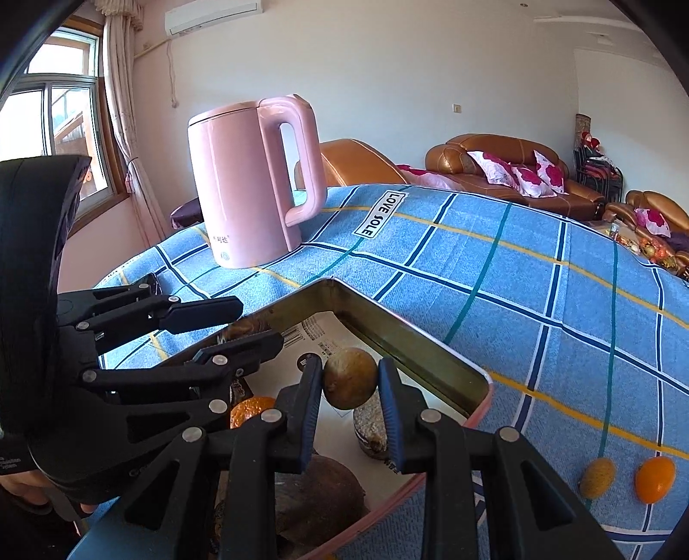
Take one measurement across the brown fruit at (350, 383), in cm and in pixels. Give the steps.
Physical size ≈ 2.8 cm
Edge pixels: (350, 347), (350, 409)
Size in pixels = 409 − 347 = 62 px
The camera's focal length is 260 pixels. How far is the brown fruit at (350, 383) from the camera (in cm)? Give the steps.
Depth = focal length × physical size ÷ size in pixels = 260 × 2.8 ÷ 62 = 11.7 cm
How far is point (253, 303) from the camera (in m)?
0.262
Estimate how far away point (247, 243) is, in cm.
31.9
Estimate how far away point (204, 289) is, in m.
0.295
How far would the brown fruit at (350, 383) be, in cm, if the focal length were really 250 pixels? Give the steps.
Depth = focal length × physical size ÷ size in pixels = 250 × 2.8 ÷ 62 = 11.3 cm
